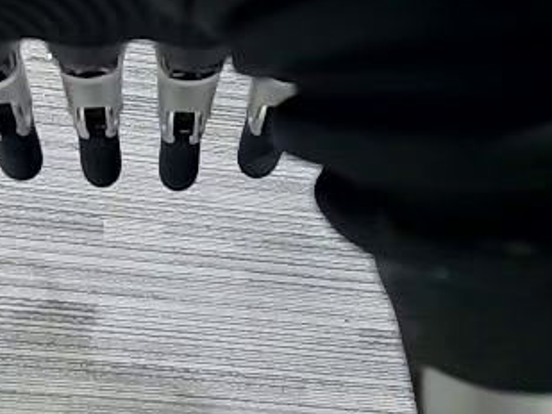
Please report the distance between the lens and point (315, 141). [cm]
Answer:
6.3cm
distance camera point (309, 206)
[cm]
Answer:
75.7cm
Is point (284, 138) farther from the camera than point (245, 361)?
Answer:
No
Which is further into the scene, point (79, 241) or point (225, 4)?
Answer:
Point (79, 241)
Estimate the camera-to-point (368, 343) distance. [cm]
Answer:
68.8cm
